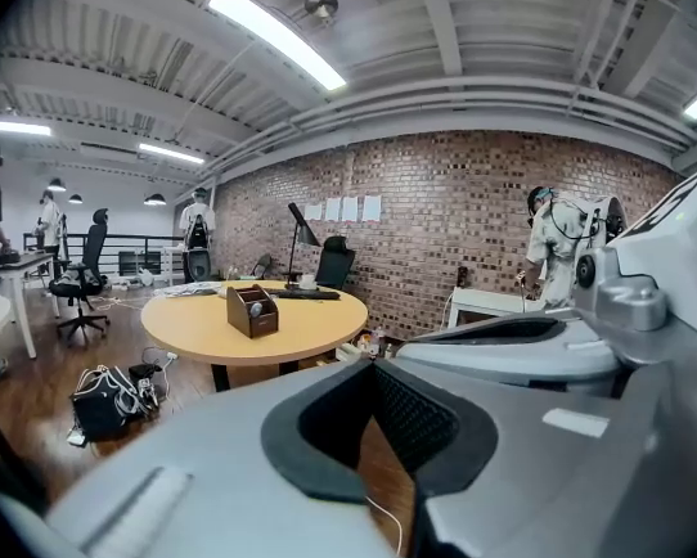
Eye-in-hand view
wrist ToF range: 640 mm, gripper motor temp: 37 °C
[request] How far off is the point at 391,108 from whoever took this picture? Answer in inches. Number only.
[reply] 65.3
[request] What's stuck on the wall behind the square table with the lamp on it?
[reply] The table with the lamp is round, not square, and white sheets of paper are on the brick wall behind it.
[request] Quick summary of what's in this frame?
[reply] A wide-angle view of a workshop-style office with a round table, a brick wall, a few people in the background and grey robot hardware up close.
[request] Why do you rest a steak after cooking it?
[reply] Resting lets the juices settle back into the meat, so less runs out when you cut it.
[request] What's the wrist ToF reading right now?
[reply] The wrist ToF range reads 640 mm.
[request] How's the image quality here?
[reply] Strong fisheye distortion, slightly soft, bright overhead lighting
